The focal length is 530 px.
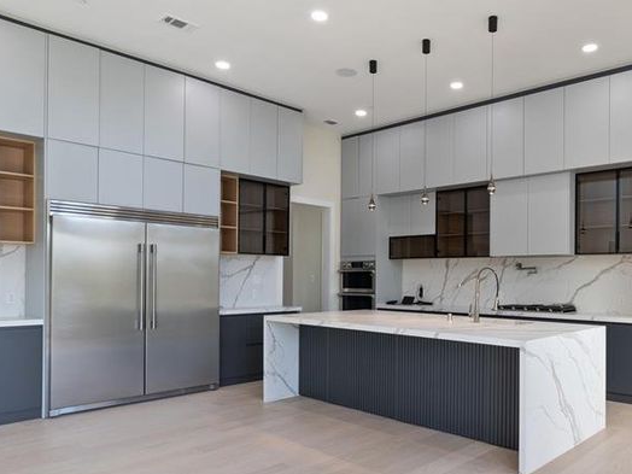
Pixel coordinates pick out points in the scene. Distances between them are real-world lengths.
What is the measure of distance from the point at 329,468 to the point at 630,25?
13.5 ft

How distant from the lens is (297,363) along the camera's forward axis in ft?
17.1

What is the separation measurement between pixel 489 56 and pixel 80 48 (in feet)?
11.9

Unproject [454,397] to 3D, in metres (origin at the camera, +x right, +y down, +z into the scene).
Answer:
(1.04, 1.21, 3.78)

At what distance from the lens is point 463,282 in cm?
670

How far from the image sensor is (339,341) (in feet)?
15.8

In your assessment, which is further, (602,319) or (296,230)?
(296,230)

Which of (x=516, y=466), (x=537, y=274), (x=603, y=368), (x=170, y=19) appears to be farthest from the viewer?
(x=537, y=274)

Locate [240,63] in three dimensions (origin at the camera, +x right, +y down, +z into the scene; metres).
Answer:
(-0.68, -1.66, 5.50)

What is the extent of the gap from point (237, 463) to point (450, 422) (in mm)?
1567

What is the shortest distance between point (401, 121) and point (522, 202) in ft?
6.88

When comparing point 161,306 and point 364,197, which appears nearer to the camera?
point 161,306

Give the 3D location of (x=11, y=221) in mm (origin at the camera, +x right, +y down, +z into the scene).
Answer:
(-2580, -105, 5110)

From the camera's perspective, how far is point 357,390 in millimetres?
4581

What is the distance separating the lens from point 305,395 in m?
5.14

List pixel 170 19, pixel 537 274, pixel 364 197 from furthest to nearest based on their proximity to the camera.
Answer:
pixel 364 197, pixel 537 274, pixel 170 19

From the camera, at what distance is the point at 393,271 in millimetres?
7356

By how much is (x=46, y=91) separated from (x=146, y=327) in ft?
7.16

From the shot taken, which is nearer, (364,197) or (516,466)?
(516,466)

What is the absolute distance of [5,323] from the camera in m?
4.63

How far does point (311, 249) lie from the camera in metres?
7.77

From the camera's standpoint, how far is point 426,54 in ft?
16.3

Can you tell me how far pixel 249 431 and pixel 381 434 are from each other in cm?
103
